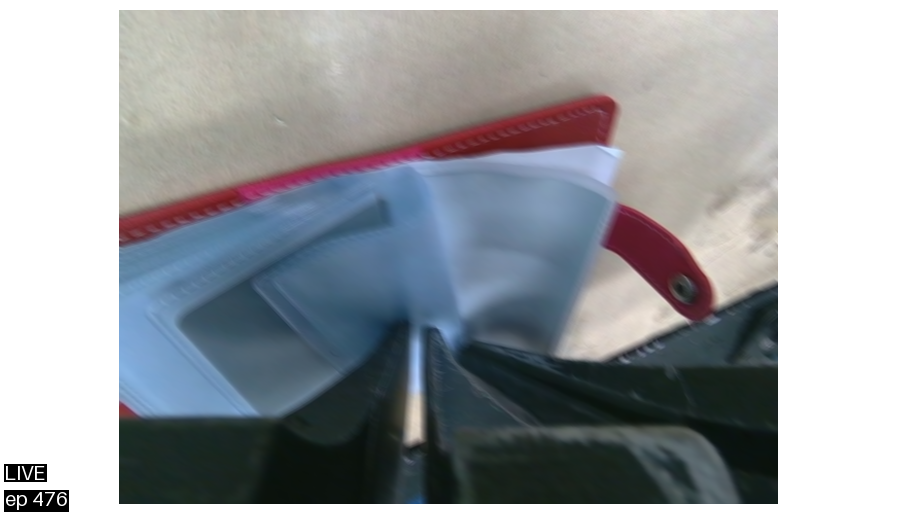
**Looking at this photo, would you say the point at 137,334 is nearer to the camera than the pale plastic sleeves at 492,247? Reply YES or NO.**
YES

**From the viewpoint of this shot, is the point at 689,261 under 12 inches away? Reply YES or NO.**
YES

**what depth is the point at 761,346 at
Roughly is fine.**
13 inches

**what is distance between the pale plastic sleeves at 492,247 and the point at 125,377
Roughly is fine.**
4 inches

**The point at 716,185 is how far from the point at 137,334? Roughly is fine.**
8 inches

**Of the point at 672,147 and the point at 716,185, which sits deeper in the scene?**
The point at 716,185

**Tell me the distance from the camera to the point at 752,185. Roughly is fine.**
8 inches

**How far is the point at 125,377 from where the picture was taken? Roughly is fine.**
4 inches

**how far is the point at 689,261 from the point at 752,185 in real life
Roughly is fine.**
4 inches

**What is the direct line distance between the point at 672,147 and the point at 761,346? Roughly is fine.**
10 inches

